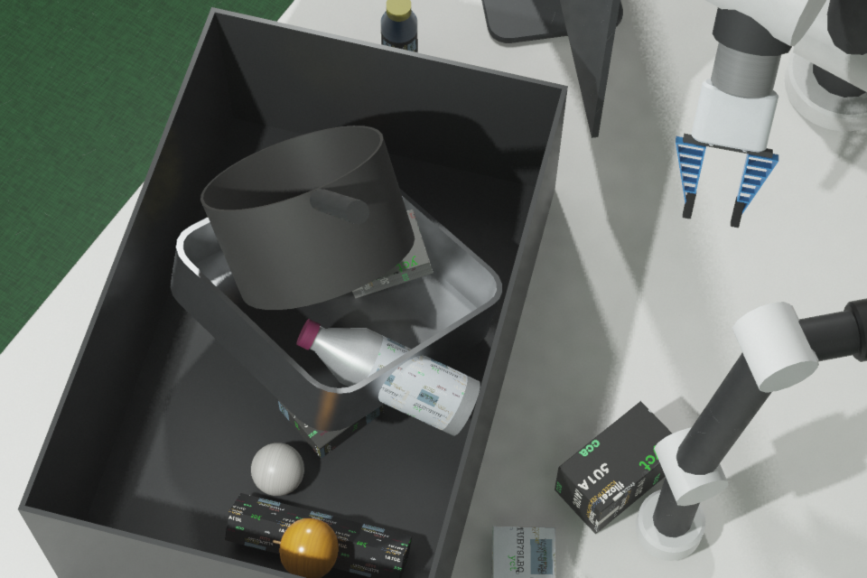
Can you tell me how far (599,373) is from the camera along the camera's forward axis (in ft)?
6.65

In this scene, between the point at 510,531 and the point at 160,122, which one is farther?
the point at 160,122

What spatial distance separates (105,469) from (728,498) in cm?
67.7

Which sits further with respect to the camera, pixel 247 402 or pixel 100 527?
pixel 247 402

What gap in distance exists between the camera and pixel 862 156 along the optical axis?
215.6cm

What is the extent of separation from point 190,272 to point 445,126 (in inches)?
14.12

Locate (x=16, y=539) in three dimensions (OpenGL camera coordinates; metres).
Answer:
(-0.446, -0.268, -1.938)

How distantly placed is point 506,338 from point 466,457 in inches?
7.69

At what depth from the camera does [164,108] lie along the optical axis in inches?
122.49

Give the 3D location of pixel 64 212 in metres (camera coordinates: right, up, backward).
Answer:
(-0.615, 0.127, -3.019)

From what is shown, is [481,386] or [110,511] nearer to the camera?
[481,386]

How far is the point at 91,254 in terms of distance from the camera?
2.09 m

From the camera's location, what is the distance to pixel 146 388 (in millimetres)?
2014

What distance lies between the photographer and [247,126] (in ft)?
7.11

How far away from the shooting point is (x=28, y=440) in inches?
78.31

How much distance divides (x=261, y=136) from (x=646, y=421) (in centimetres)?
58.8

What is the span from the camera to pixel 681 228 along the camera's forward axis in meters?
2.11

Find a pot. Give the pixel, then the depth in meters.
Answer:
(302, 228), 1.797 meters
